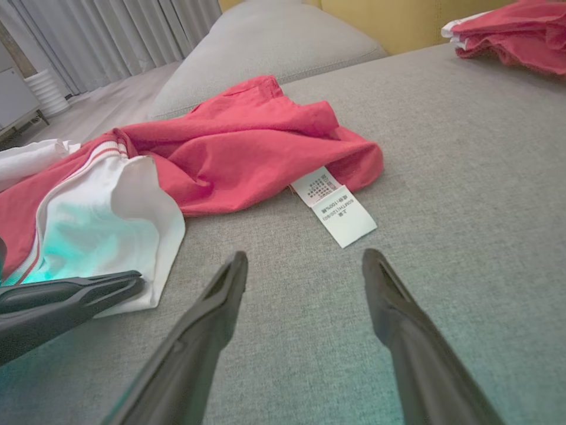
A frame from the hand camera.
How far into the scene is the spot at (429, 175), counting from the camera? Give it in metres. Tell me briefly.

The spot at (429, 175) is at a depth of 0.183 metres.

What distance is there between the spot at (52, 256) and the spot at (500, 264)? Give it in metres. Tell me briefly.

As the crow flies, the spot at (52, 256) to the spot at (500, 264) is 0.274 metres.

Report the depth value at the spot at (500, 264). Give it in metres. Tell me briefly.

Measured from the camera, the spot at (500, 264) is 0.133 metres away.

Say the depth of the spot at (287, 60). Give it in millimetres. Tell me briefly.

From where the picture was taken, the spot at (287, 60) is about 621 millimetres away.

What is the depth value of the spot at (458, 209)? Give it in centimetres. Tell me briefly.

The spot at (458, 209) appears at a camera distance of 15.9 centimetres.

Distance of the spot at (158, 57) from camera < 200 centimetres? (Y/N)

N.

